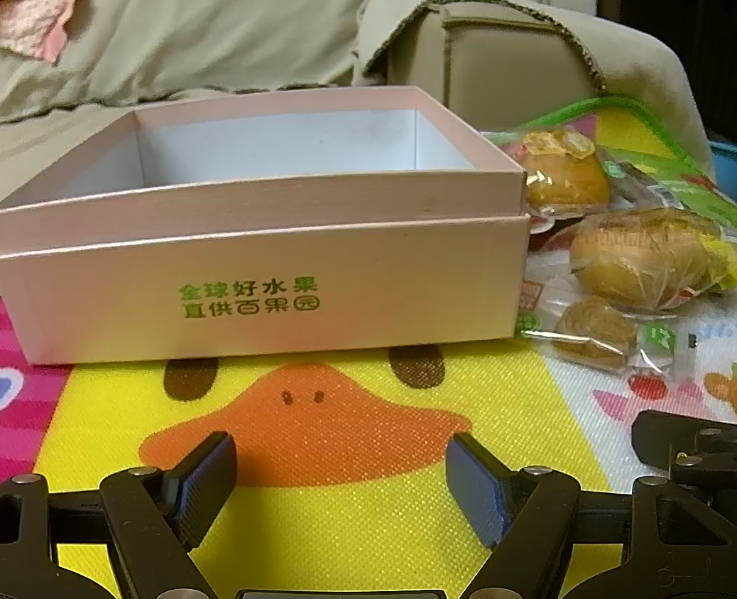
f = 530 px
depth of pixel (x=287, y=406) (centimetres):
18.0
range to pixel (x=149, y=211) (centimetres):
16.0
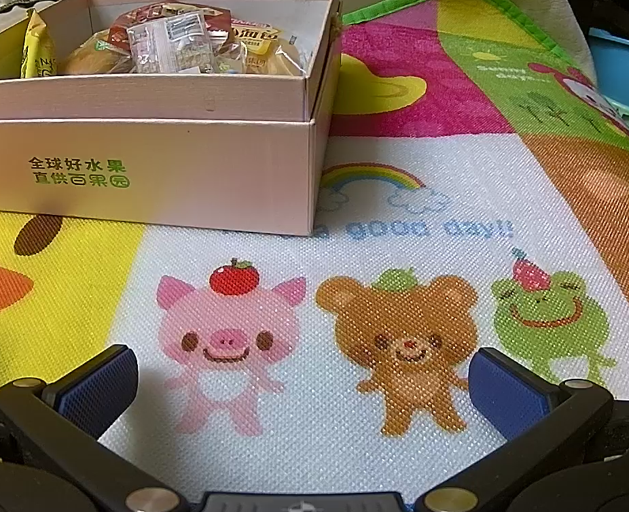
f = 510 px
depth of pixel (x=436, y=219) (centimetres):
22.2
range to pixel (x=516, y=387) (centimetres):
10.6
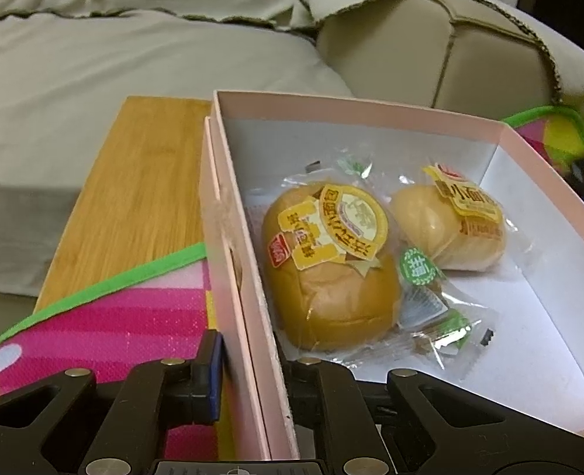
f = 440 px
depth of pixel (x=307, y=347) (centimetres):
18.1
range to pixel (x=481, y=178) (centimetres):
29.6
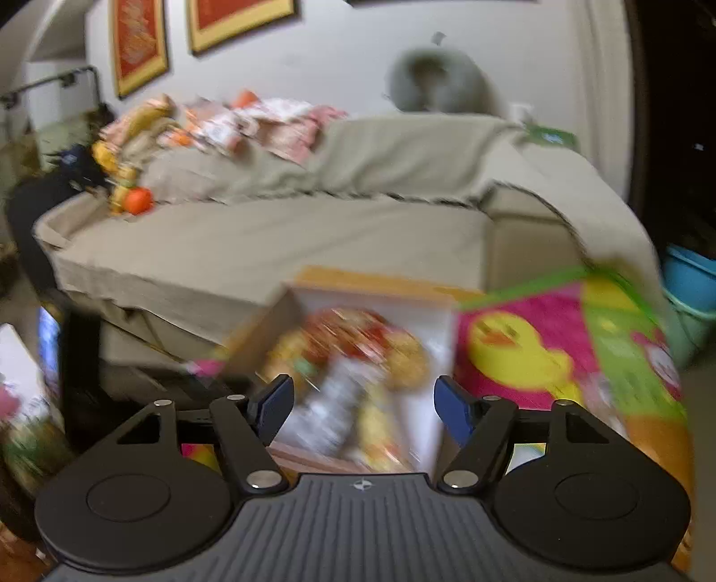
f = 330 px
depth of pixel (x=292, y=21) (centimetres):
104.9
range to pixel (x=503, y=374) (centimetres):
33.6
